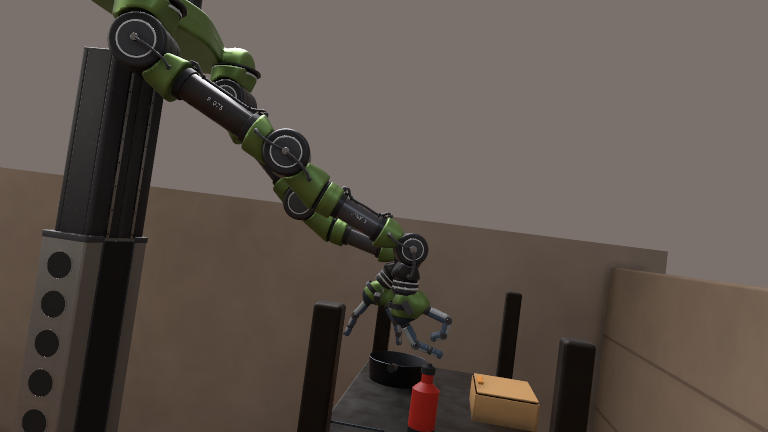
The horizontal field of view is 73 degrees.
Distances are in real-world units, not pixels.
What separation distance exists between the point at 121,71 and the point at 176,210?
1429mm

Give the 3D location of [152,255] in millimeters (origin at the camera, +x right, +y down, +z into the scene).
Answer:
(-1165, 199, 2601)

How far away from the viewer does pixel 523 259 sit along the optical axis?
236.5cm

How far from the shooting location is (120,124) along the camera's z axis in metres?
1.287

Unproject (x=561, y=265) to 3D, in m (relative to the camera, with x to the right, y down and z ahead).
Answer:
(0.804, 0.224, 2.341)

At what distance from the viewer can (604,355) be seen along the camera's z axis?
7.388 feet

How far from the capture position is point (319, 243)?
8.179 feet

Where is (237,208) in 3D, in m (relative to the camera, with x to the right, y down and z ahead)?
(-0.725, -0.037, 2.557)

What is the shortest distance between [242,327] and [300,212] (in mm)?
1285

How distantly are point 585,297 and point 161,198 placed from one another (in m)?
2.100

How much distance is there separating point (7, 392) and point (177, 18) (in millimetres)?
2510

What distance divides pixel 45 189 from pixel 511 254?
2.397m

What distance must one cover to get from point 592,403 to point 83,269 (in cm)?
207.7

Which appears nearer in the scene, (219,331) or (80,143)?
(80,143)

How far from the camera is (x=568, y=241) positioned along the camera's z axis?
2343mm

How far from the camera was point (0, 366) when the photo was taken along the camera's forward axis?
267.6 cm

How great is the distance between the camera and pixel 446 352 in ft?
7.828

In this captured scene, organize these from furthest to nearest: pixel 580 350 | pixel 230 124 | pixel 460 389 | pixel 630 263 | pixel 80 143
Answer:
pixel 630 263, pixel 460 389, pixel 80 143, pixel 230 124, pixel 580 350

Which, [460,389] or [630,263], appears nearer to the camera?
[460,389]

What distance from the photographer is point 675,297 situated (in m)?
1.629

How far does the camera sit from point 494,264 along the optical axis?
93.71 inches

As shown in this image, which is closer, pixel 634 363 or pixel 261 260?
pixel 634 363

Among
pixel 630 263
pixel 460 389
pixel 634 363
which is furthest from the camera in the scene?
pixel 630 263
